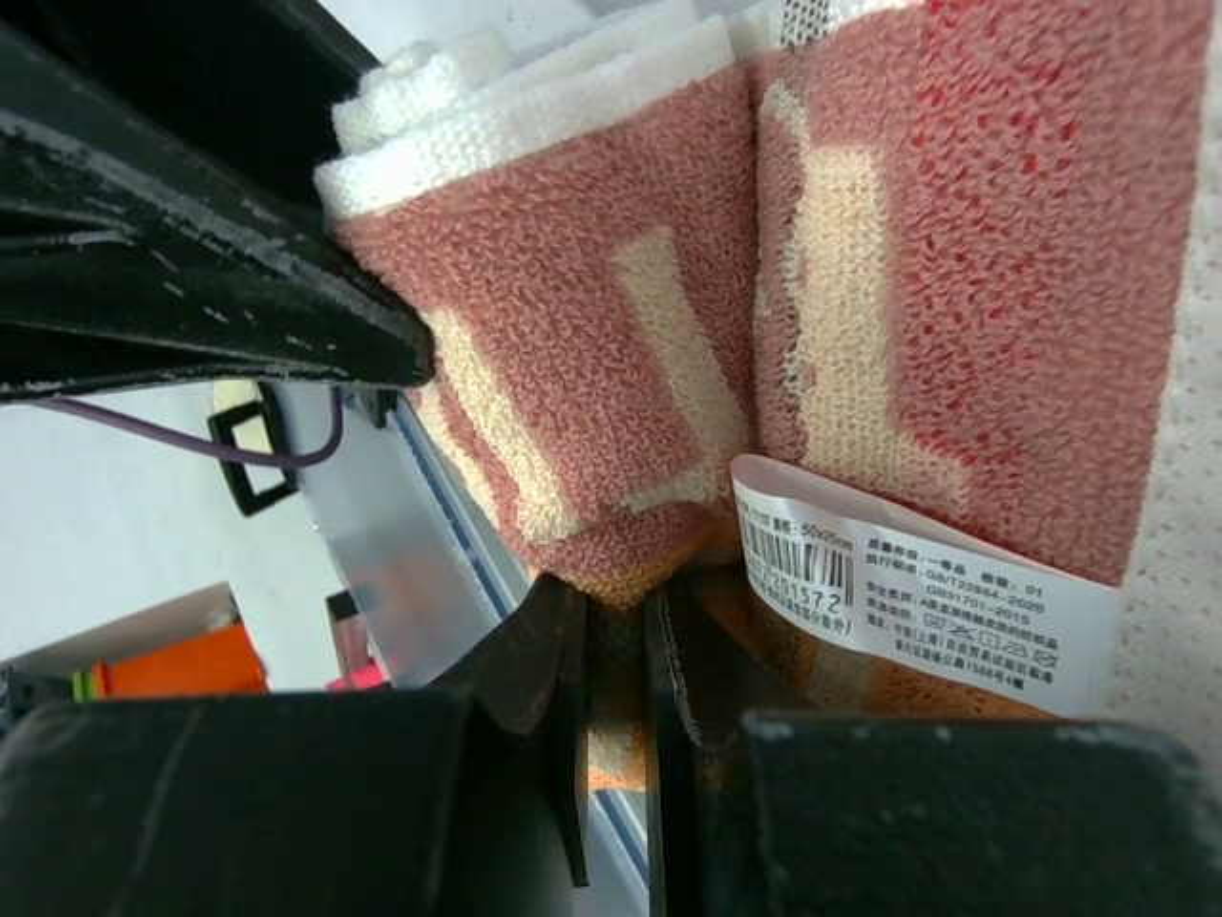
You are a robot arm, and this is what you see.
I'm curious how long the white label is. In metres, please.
0.045 m

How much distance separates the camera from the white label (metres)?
0.082 m

